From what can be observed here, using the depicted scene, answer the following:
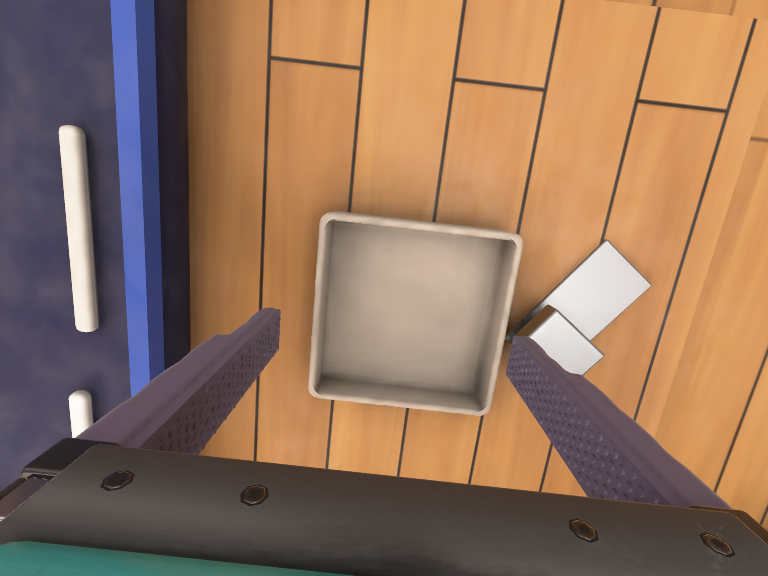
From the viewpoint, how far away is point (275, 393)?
292 millimetres

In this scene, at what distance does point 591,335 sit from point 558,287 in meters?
0.046

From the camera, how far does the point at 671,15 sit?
22.8cm

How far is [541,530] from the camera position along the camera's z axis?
2.52 inches

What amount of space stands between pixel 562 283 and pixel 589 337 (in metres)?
0.048

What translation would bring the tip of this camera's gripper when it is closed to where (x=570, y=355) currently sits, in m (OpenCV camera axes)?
(0.122, 0.016, 0.046)

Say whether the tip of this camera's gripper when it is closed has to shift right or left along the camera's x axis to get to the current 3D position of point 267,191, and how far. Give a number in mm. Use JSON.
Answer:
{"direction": "left", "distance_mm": 87}

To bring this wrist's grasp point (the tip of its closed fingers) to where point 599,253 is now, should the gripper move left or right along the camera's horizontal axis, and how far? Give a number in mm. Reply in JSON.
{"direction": "right", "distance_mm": 146}

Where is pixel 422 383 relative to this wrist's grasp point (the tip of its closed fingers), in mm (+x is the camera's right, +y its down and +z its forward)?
(23, 43, 76)

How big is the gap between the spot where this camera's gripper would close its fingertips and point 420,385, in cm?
9.1

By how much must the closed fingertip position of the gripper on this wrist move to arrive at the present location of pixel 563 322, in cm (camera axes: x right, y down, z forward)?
(11.5, -0.7, 4.1)

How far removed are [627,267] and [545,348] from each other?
0.277 feet

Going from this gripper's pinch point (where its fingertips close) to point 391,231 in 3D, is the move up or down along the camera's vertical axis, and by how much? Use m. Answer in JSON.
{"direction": "up", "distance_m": 0.070}

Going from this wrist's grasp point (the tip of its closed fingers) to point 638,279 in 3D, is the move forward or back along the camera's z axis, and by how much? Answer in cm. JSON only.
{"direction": "forward", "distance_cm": 5.7}

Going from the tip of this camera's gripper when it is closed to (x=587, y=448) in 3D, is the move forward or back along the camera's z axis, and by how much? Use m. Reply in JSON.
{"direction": "back", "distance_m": 0.082}

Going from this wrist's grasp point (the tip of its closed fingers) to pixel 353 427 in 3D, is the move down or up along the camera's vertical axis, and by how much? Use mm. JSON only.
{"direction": "down", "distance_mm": 83}

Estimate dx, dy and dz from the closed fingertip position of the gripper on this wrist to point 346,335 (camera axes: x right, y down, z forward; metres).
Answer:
(-0.034, 0.005, 0.069)

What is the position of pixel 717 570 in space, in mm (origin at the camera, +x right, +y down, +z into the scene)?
(55, 46, 60)

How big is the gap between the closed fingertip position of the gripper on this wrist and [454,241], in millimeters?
92

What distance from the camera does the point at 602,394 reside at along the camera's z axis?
142 mm
